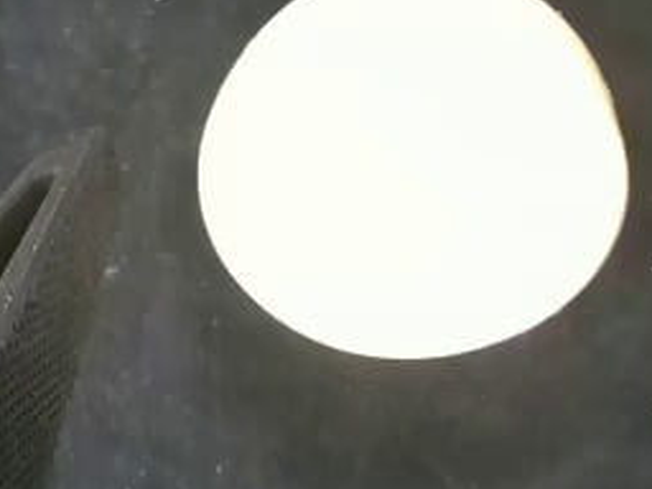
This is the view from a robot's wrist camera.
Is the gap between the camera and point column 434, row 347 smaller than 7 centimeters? No
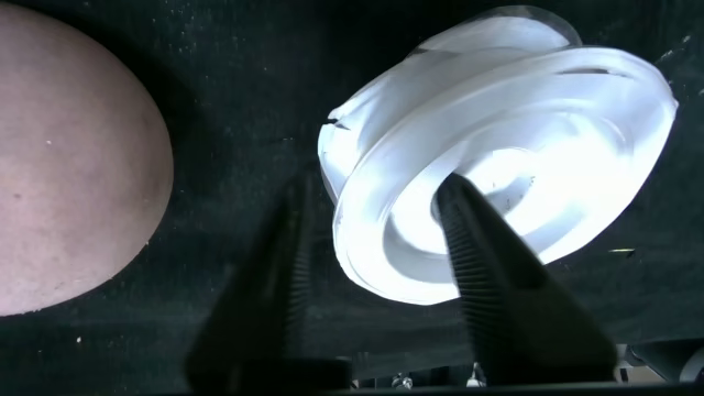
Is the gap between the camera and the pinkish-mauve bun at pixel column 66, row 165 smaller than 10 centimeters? Yes
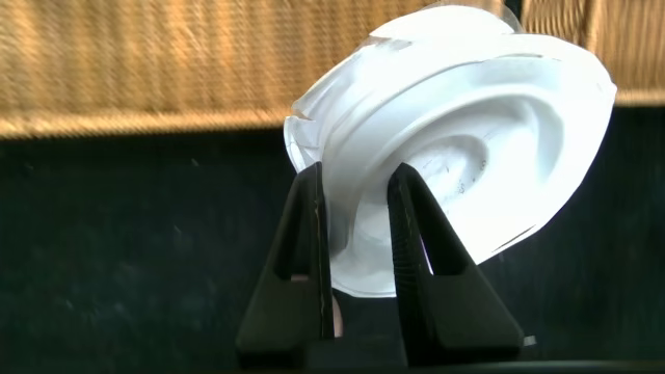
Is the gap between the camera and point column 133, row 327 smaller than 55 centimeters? Yes
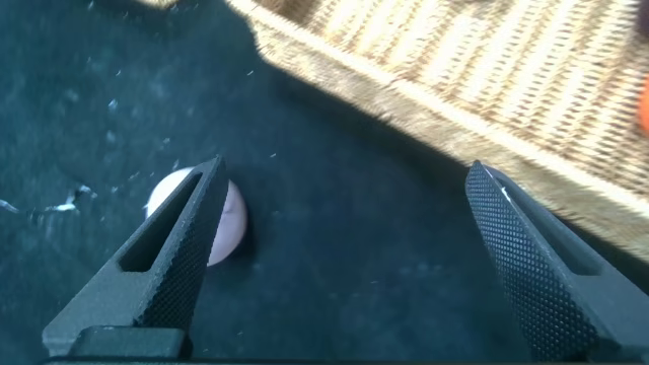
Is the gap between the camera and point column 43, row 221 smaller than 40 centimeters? Yes
